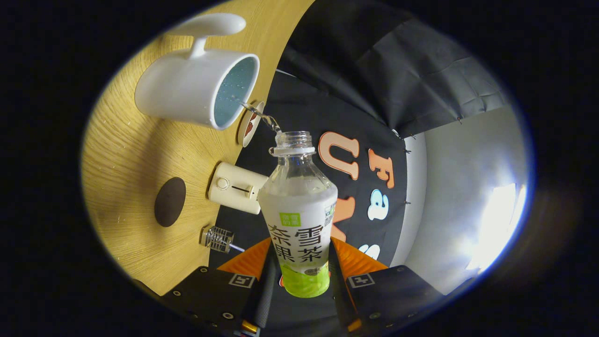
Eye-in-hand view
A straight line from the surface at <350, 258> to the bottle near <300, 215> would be 5.7 cm long.
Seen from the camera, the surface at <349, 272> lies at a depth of 7.6 cm.
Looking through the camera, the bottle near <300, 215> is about 8.6 cm away.
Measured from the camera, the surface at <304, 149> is 9.3 cm away.
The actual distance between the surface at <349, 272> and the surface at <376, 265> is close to 2.0 cm.
